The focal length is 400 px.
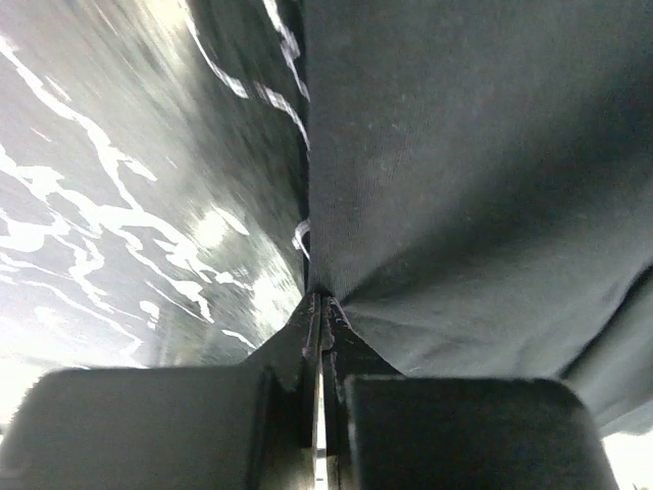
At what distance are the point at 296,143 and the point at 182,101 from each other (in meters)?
0.026

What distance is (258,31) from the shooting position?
0.073 meters

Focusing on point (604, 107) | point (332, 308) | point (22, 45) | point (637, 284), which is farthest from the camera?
point (637, 284)

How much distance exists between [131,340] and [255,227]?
0.091 meters

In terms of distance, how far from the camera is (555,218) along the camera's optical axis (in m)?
0.124

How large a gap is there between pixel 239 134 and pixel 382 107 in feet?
0.107

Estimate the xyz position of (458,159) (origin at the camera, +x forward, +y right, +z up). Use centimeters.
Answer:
(10.2, 3.4, 2.3)

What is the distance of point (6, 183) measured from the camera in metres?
0.096

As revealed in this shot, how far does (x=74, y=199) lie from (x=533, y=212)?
13.0cm

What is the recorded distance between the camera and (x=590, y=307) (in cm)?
17.0

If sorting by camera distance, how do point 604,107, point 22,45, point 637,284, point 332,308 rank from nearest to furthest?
point 22,45 → point 604,107 → point 332,308 → point 637,284

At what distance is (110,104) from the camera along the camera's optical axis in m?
0.082

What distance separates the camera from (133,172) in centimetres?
9.6

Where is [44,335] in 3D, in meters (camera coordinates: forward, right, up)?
(0.157, -0.113, -0.035)

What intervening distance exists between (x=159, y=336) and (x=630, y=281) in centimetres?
19.2

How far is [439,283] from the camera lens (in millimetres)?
143

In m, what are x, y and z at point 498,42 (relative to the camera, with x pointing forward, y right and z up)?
(0.078, 0.034, 0.041)

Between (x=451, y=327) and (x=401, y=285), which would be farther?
(x=451, y=327)

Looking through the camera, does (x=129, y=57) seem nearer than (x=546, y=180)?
Yes

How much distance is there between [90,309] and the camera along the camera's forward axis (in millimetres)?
145

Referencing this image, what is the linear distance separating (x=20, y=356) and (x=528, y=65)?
21.4 cm

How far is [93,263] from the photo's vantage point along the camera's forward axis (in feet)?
0.405

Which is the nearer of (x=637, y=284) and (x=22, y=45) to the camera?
(x=22, y=45)
